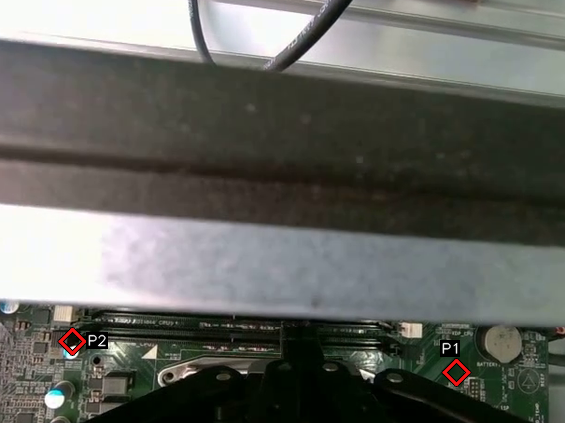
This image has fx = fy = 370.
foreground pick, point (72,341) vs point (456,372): Point (72,341)
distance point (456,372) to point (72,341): 180 mm
